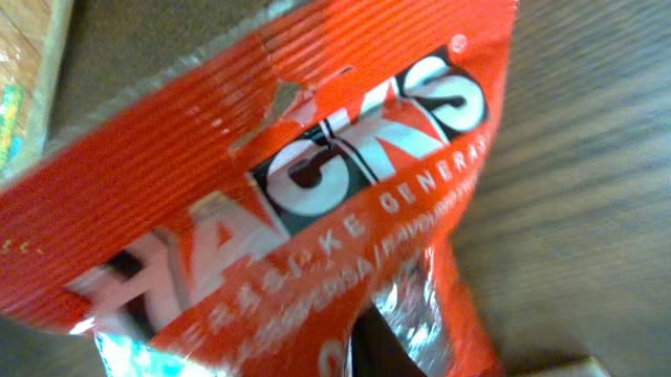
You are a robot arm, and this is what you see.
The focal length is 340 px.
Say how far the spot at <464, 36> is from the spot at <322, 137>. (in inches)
about 1.9 in
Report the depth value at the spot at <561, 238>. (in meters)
about 0.113 m
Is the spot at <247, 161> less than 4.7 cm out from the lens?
no
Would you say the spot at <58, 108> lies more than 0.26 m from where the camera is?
no
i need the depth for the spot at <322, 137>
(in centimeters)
about 9.9 cm
